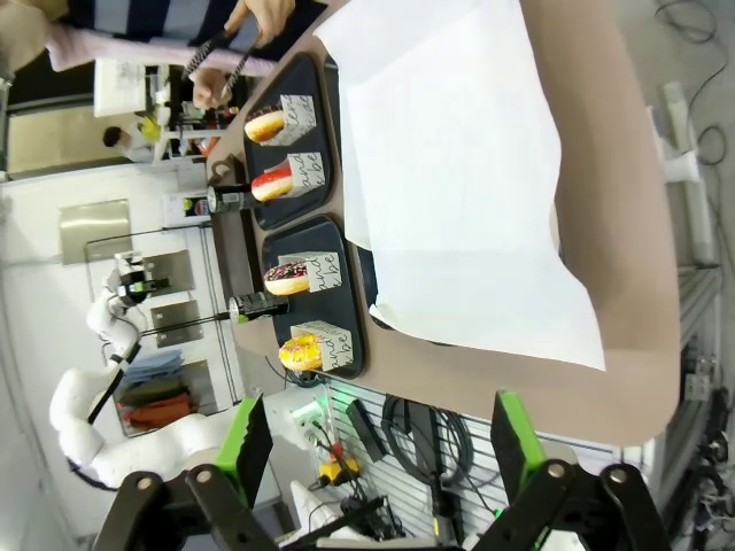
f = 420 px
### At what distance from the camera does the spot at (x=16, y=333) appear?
302.3 centimetres.

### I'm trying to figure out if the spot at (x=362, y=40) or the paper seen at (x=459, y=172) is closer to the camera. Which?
The paper seen at (x=459, y=172).

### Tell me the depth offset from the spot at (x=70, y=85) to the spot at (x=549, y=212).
-237.8 centimetres.

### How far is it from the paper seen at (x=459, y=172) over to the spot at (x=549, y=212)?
10.8 centimetres.

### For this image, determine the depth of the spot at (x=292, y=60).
62.9 centimetres.

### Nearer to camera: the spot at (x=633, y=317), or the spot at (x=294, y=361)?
The spot at (x=633, y=317).

